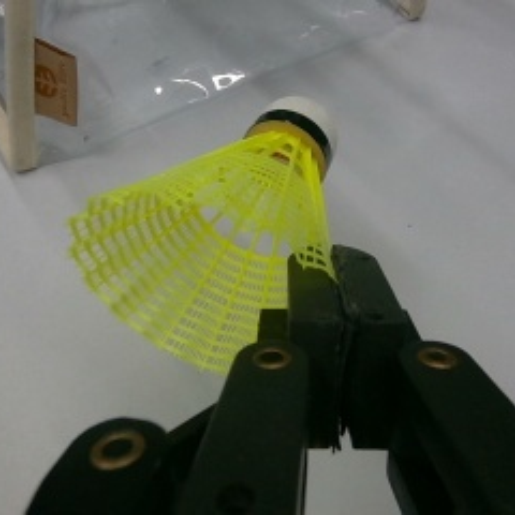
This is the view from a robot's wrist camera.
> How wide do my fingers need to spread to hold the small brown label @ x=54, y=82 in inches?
0.7 inches
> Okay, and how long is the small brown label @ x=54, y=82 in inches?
1.2 inches
